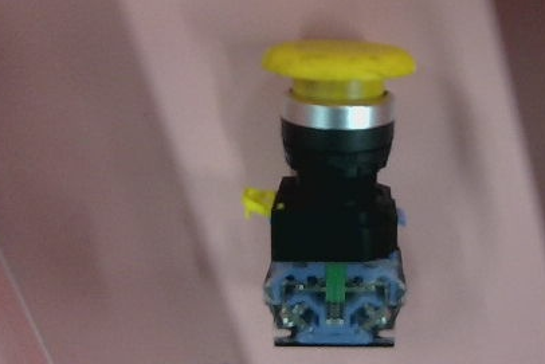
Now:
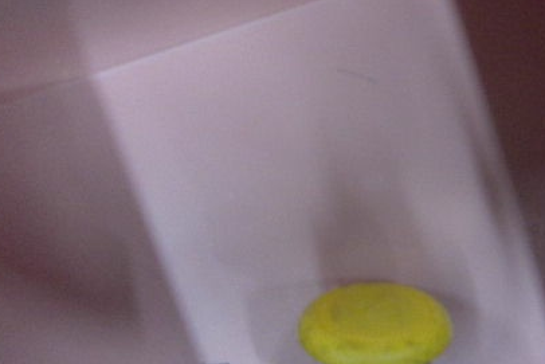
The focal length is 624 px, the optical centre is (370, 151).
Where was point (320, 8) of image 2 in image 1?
out of view
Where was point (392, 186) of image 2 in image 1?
out of view
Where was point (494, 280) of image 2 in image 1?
[460, 45]
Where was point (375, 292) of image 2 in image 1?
[340, 42]
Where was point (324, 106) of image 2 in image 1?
out of view
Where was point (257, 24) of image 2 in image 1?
out of view
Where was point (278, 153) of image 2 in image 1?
out of view
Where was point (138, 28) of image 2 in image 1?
out of view
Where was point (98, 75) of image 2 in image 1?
out of view
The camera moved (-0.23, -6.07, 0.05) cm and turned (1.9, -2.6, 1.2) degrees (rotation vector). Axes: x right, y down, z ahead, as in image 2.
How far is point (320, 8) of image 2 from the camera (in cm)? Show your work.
Same point in image 1: out of view, so can't triangulate
Depth by eye ≈ 16.2 cm
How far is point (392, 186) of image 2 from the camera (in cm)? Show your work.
Same point in image 1: out of view, so can't triangulate
Depth by eye ≈ 17.0 cm
